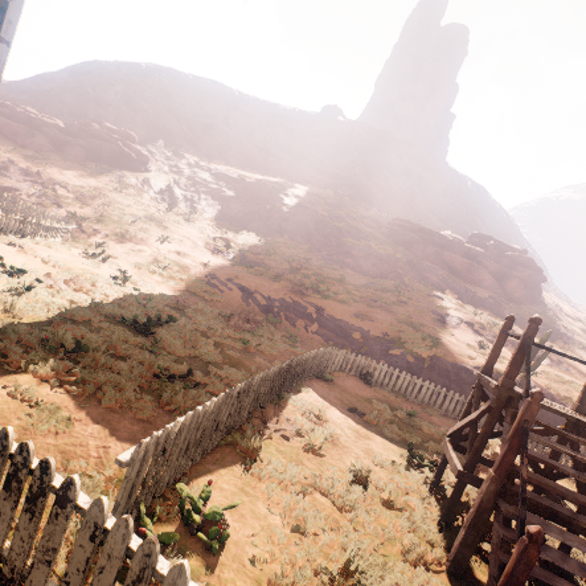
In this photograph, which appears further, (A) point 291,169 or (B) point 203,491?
(A) point 291,169

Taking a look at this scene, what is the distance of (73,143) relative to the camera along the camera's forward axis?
39.9 meters

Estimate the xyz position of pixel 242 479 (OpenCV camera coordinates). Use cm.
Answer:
(-70, 258, 567)

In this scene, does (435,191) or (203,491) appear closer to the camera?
(203,491)

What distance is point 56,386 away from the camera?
5.87 meters

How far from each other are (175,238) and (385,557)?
89.6 ft

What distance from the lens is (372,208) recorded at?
58896mm

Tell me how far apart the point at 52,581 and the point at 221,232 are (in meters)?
35.3

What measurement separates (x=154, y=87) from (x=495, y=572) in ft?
222

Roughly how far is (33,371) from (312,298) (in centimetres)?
1992

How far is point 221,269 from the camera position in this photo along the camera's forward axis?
82.3 feet

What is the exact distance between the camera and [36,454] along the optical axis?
461cm

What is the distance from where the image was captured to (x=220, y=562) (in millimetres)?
4044

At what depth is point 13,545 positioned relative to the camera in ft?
9.54

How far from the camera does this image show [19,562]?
114 inches

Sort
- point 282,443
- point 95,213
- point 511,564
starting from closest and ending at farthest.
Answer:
point 511,564, point 282,443, point 95,213

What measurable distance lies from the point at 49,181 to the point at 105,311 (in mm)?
26026

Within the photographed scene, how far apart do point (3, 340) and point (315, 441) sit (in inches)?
223

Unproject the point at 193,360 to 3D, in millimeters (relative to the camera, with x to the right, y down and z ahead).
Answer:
(-2453, 1676, 10290)

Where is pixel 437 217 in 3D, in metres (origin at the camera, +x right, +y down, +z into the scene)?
(21.29, -11.02, 64.14)

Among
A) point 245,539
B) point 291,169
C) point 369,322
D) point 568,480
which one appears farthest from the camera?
point 291,169

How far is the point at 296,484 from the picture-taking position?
20.0 feet

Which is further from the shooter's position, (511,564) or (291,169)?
(291,169)
